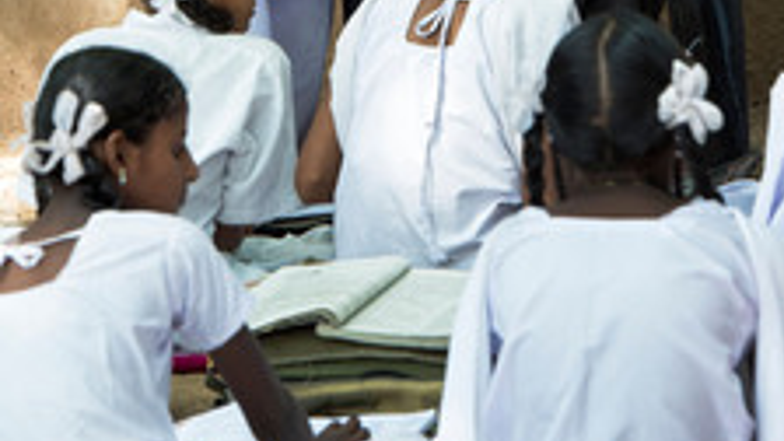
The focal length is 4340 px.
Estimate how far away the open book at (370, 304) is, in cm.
604.1
